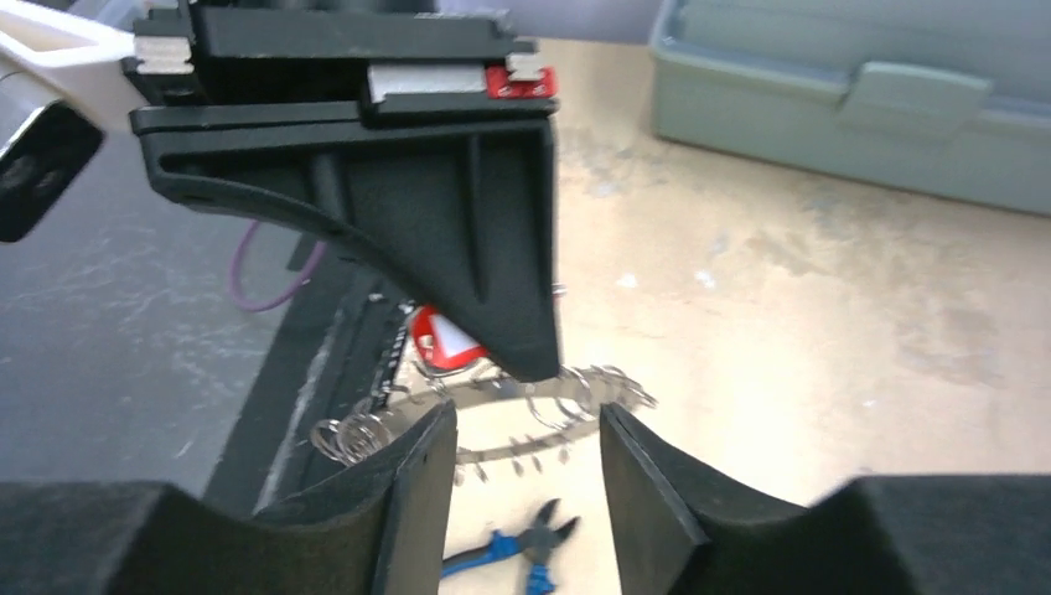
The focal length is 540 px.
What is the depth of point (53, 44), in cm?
11.5
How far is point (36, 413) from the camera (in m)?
0.437
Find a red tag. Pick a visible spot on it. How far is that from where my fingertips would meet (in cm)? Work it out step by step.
Where the fingertips would meet: at (528, 400), depth ≈ 14.8 cm
Red tag: at (446, 347), depth ≈ 16.6 cm
Ahead = object depth − fingertip depth = 16.6 − 14.8 = 1.8 cm
Right of the fingertips ≈ -2.5 cm
Down from the fingertips ≈ -1.3 cm
Straight-line distance = √(ahead² + right² + down²) = √(1.8² + (-2.5)² + (-1.3)²) = 3.3 cm
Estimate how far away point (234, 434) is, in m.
0.421
